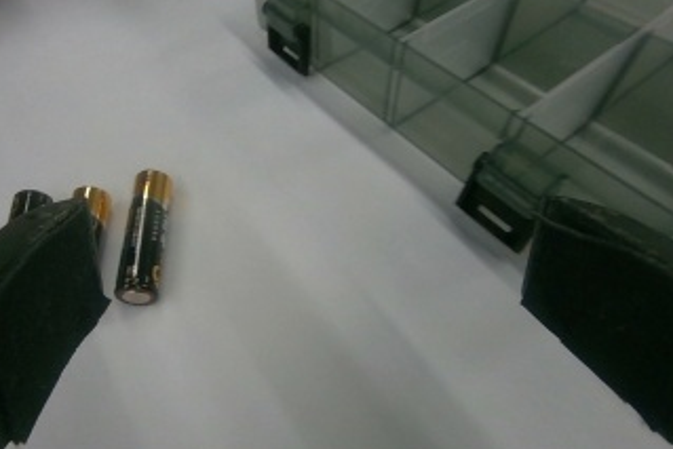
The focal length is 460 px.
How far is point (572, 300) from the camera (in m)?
0.08
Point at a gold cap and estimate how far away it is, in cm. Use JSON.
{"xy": [152, 180], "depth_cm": 16.8}
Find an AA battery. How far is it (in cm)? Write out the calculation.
Location: (138, 289)
Edge pixels: (125, 234), (162, 239)
Apparent span = sqrt((162 - 125)^2 + (239 - 234)^2) = 37 px
True span ≈ 1.3 cm
Distance from the camera = focal length * true span / apparent span = 460 * 1.3 / 37 = 16.2 cm
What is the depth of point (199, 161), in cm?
18.8
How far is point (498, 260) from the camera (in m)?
0.15
